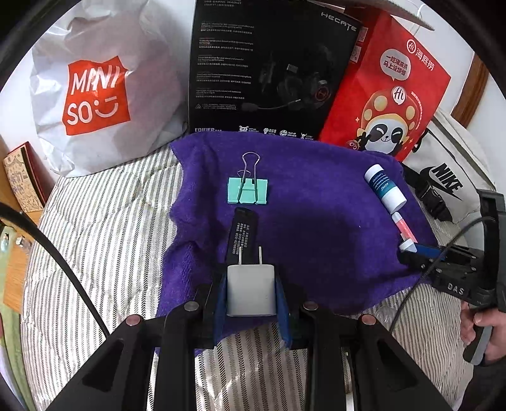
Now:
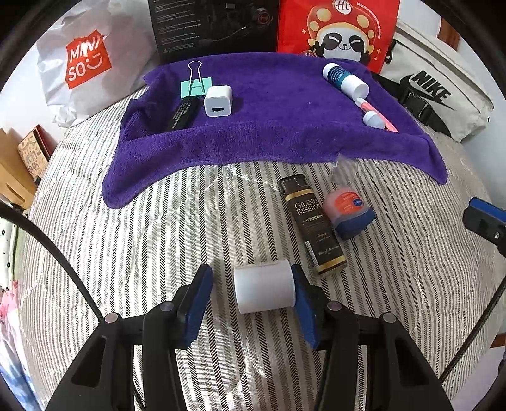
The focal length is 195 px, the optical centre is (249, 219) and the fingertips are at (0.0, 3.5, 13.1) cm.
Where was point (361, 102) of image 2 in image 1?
[398, 218]
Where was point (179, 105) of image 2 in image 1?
[234, 223]
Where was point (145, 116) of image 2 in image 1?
[196, 247]
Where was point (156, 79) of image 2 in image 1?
[193, 161]
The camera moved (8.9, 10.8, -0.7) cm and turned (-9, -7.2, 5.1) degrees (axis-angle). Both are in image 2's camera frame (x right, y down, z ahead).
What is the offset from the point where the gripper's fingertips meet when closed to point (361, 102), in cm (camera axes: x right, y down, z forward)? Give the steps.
Match in image 1: (398, 218)
Lens distortion: too large to triangulate
Depth by eye: about 19.9 cm
Right of the camera: about 15.4 cm
Down from the camera: about -16.2 cm
Offset = (right, down, depth) - fingertips = (15.4, -16.2, 19.9) - (0.0, 3.5, 13.1) = (15.4, -19.7, 6.8) cm
Would closing now pinch that exact spot? no
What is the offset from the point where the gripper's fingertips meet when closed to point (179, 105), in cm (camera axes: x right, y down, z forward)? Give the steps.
Match in image 1: (234, 223)
Lens distortion: too large to triangulate
Depth by eye: about 18.5 cm
Right of the camera: about -8.1 cm
Down from the camera: about -13.2 cm
Offset = (right, down, depth) - fingertips = (-8.1, -13.2, 18.5) - (0.0, 3.5, 13.1) = (-8.1, -16.7, 5.4) cm
Would closing now pinch that exact spot? no
